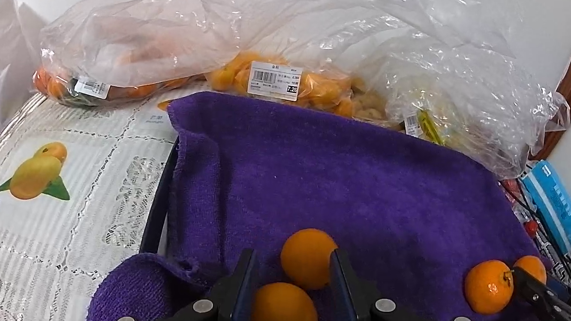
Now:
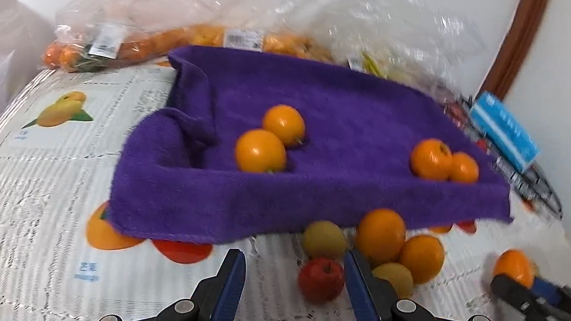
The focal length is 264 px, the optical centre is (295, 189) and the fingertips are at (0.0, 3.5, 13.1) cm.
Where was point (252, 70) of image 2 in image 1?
[282, 132]
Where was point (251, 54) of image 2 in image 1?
[282, 110]
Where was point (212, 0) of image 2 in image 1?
[230, 30]
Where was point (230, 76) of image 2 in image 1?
[252, 140]
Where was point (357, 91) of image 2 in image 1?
[412, 163]
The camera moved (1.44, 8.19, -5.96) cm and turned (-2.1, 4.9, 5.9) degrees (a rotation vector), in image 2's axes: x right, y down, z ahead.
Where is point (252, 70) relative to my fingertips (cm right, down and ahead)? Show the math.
In image 1: (282, 132)
Lens distortion: too large to triangulate
Estimated depth ≈ 27.2 cm
Right of the camera ≈ -4.8 cm
Down from the camera ≈ -13.4 cm
From the fingertips = (right, down, depth) − fingertips = (-4.8, -13.4, 27.2) − (0.0, 3.5, 13.1) = (-4.8, -16.9, 14.1) cm
Would closing now pinch that exact spot? no
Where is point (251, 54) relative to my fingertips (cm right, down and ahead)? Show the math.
In image 1: (282, 110)
Lens distortion: too large to triangulate
Estimated depth ≈ 26.7 cm
Right of the camera ≈ -4.9 cm
Down from the camera ≈ -15.2 cm
From the fingertips = (right, down, depth) − fingertips = (-4.9, -15.2, 26.7) − (0.0, 3.5, 13.1) = (-4.9, -18.7, 13.6) cm
Would closing now pinch that exact spot? no
